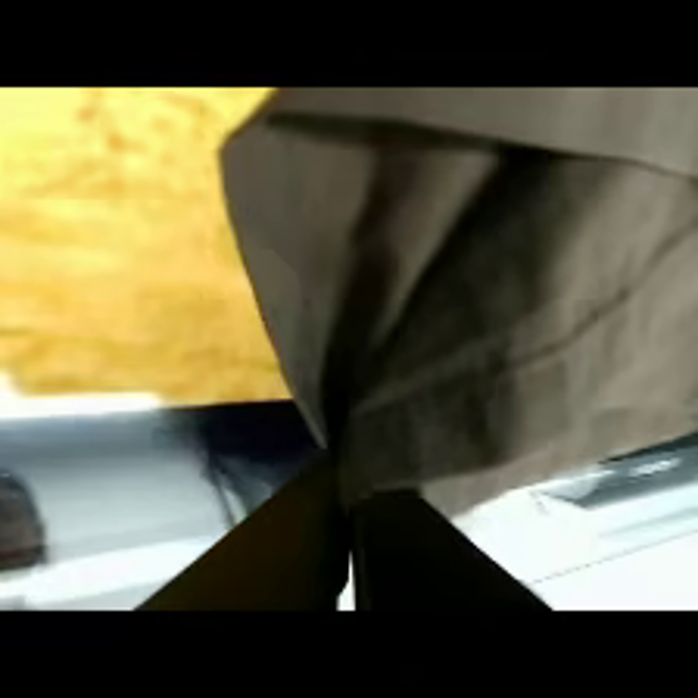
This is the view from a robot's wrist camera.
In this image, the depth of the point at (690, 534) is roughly 33.8 centimeters.
